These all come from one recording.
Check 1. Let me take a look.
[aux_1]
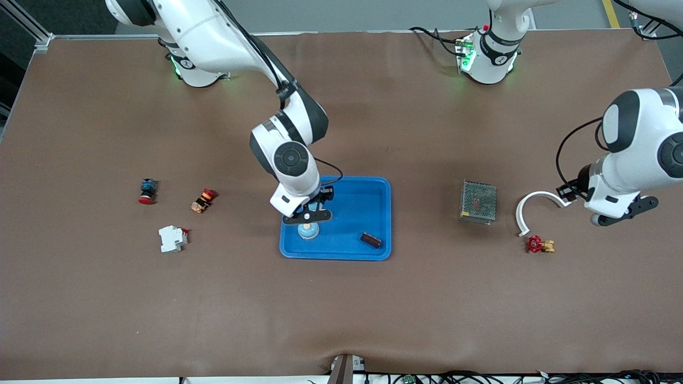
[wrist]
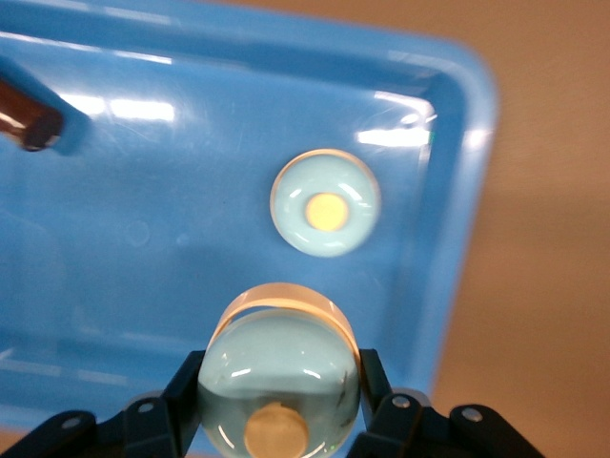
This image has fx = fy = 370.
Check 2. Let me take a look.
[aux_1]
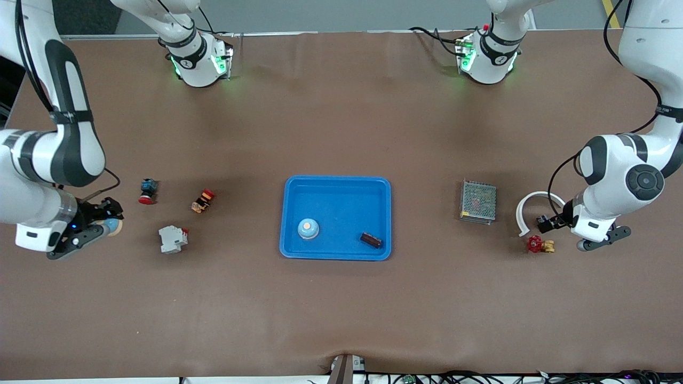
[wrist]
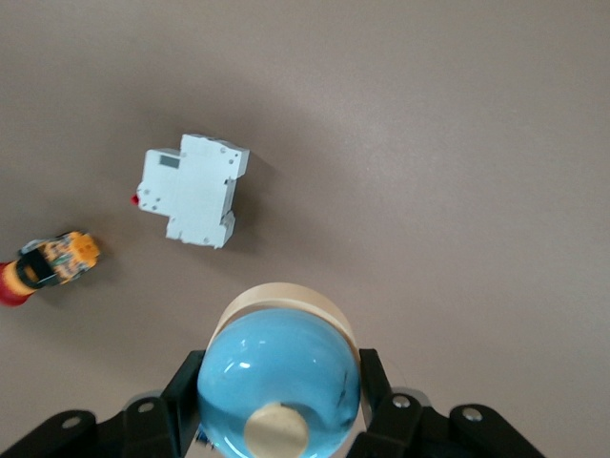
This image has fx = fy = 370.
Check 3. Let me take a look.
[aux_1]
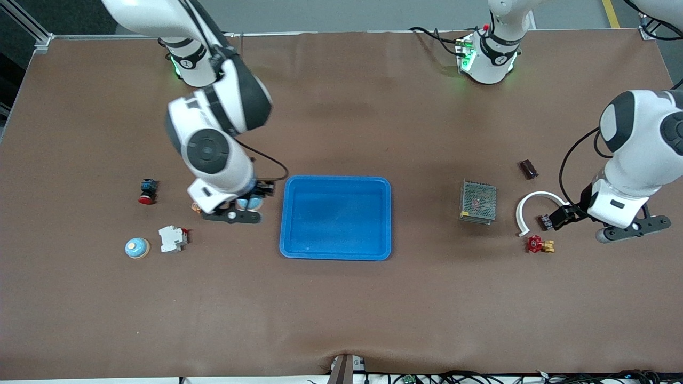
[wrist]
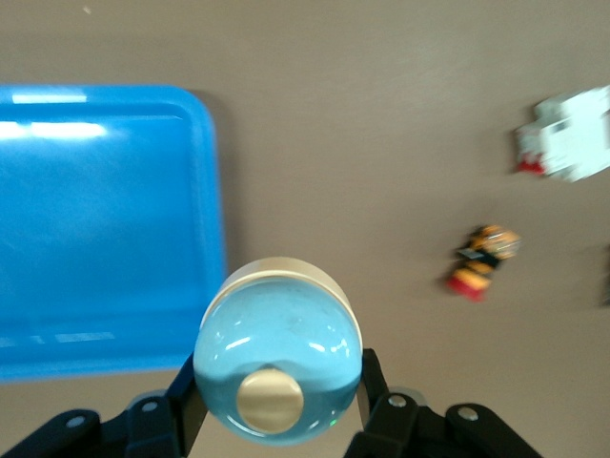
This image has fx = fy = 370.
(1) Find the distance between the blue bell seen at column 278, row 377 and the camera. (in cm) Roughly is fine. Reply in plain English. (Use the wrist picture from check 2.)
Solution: Looks like 12 centimetres.
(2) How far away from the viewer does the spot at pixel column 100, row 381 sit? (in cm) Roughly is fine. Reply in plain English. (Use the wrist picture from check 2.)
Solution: Looks like 35 centimetres.
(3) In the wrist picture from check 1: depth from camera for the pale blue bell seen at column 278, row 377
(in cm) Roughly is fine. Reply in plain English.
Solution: I'd estimate 12 centimetres.
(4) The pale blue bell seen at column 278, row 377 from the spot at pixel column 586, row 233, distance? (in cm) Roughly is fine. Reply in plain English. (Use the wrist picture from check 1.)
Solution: Straight line: 23 centimetres.
